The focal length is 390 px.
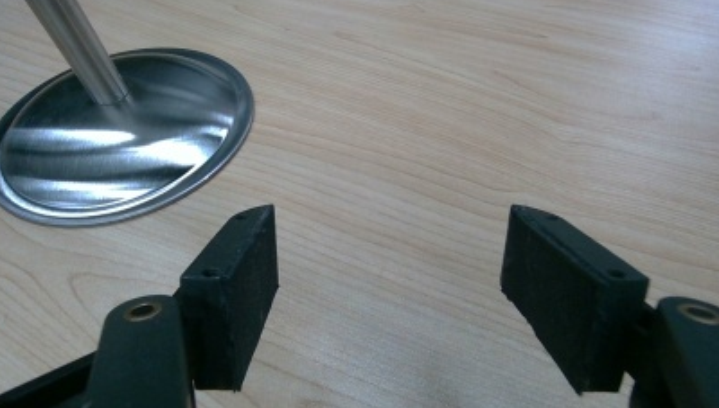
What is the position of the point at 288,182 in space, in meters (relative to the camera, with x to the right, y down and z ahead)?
(-0.036, -0.011, 0.200)

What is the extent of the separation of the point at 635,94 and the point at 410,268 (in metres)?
0.190

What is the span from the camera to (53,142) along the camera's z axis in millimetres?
207

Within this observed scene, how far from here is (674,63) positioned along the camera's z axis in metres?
0.260

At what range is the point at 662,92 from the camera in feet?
0.794

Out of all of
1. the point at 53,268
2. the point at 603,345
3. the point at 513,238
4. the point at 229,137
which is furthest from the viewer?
the point at 229,137

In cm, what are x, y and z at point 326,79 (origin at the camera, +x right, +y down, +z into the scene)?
(-2.1, -7.9, 25.0)

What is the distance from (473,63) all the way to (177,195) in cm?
20.0

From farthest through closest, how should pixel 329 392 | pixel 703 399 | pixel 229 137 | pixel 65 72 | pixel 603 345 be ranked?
pixel 65 72 → pixel 229 137 → pixel 329 392 → pixel 603 345 → pixel 703 399

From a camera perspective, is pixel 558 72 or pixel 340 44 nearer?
pixel 558 72

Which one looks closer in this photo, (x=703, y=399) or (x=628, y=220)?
(x=703, y=399)

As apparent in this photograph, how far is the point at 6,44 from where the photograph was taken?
27.7 cm

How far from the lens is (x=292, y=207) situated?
19.1cm

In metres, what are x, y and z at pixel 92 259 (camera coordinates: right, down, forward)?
(-0.120, 0.025, 0.173)

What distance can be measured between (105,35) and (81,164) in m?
0.139

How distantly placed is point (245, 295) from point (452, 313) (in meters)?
0.105

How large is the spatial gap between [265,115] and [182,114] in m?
0.046

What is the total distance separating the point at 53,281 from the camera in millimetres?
167

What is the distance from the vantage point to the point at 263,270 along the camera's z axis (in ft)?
0.294

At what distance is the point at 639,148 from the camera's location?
0.213 metres

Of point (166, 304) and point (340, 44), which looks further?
point (340, 44)

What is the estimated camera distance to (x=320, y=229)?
18.3cm

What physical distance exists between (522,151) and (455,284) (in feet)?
0.300
